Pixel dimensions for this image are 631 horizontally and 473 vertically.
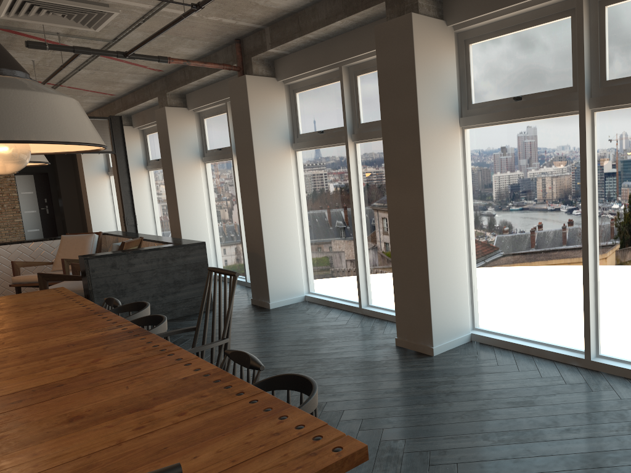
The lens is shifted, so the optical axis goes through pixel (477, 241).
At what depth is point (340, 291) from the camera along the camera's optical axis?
5.98 metres

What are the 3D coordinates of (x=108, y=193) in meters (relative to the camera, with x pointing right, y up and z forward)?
(-8.49, 1.10, 11.77)

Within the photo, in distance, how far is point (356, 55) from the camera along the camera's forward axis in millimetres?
4919

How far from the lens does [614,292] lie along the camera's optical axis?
11.9 ft

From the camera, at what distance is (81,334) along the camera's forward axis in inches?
97.0

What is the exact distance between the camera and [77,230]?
13595mm

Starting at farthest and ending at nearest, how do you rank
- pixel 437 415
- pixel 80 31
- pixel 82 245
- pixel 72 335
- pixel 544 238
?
pixel 82 245 → pixel 80 31 → pixel 544 238 → pixel 437 415 → pixel 72 335

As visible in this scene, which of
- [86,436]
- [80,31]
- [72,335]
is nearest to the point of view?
[86,436]

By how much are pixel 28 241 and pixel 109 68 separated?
288 cm

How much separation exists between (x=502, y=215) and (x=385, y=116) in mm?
1252

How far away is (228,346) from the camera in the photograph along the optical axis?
8.45 feet

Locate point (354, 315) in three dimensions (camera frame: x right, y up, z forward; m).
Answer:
(-1.34, -0.80, 5.56)

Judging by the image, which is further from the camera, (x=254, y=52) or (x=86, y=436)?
(x=254, y=52)

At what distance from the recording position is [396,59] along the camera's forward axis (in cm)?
400

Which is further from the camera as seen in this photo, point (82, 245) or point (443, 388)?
point (82, 245)

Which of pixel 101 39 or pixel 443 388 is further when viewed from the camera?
pixel 101 39

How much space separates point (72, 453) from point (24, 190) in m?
16.4

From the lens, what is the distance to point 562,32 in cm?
364

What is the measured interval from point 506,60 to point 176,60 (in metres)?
3.61

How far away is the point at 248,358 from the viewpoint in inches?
88.2

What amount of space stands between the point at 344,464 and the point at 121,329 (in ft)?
6.30

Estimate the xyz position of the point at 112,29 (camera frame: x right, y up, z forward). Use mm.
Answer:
(-3737, 2162, 5229)

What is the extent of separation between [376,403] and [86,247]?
630cm
